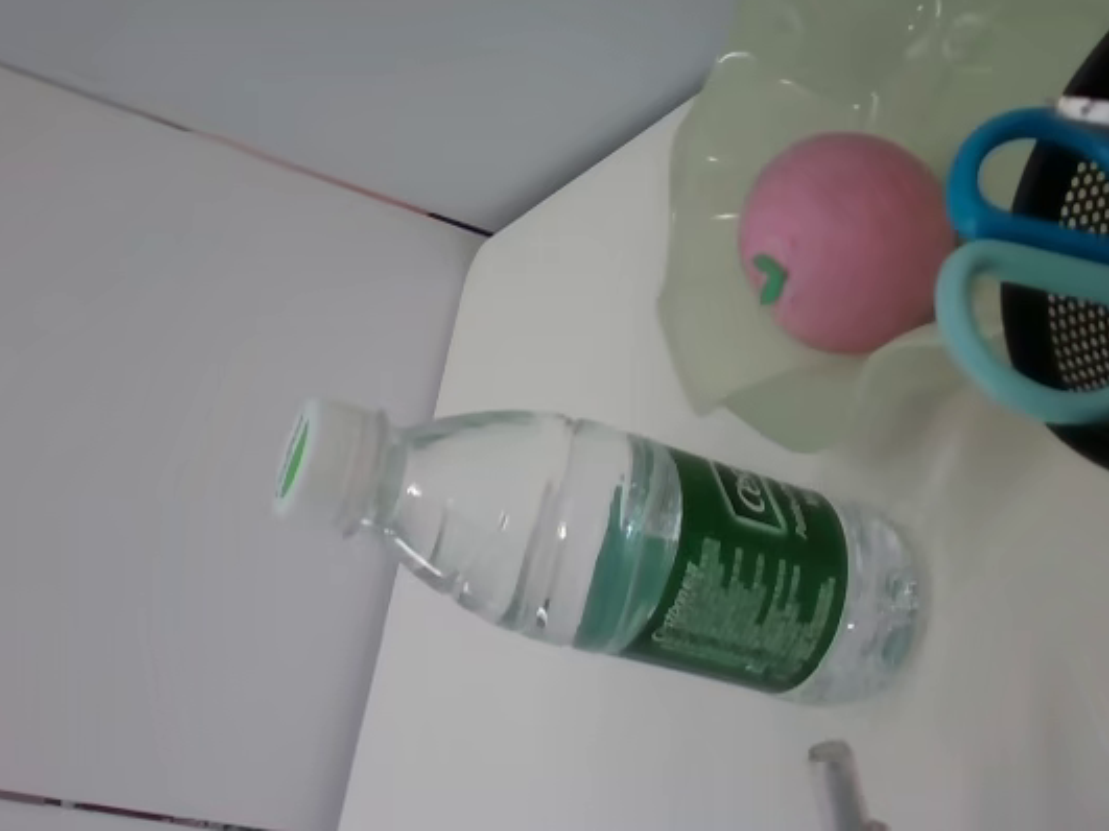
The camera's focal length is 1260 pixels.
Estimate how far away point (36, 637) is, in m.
0.72
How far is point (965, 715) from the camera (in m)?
0.33
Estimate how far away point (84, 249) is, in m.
0.76
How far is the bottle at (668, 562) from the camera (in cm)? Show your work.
Actual span ~ 17.8 cm
Edges: (288, 444), (912, 639)
Span in pixels = sqrt((912 - 288)**2 + (639 - 444)**2) = 654 px
Distance from the camera = focal length * actual span / span in pixels = 1260 * 17.8 / 654 = 34.3 cm
